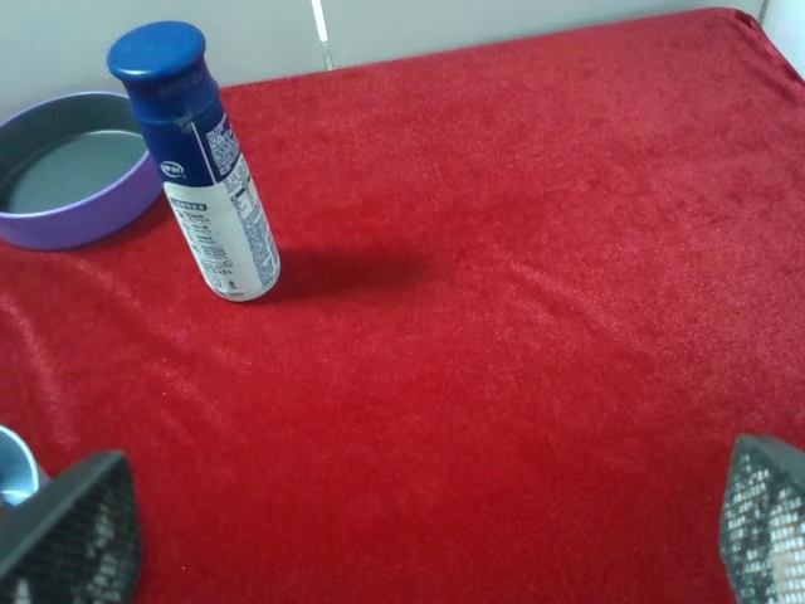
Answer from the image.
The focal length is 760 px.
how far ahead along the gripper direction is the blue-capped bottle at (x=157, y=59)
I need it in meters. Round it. 0.29 meters.
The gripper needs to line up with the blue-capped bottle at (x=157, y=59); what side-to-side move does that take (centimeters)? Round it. 12 centimeters left.
